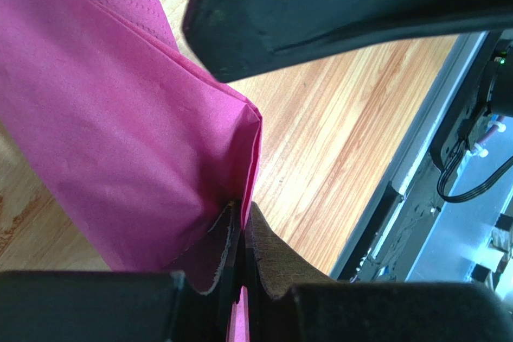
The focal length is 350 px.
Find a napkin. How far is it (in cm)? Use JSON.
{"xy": [102, 121], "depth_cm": 9.4}
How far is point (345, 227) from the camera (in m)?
0.24
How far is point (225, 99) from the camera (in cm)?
11.7
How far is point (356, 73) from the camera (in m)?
0.19
